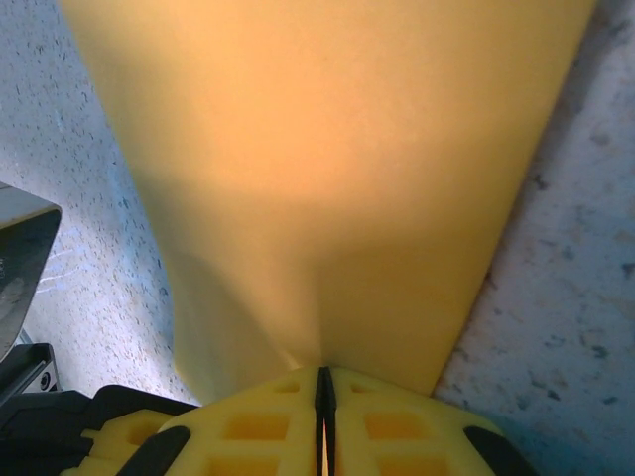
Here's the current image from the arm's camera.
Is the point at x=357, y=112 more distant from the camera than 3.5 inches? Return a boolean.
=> False
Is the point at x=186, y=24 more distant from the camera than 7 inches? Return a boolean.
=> False
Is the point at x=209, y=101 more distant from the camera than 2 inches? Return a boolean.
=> True
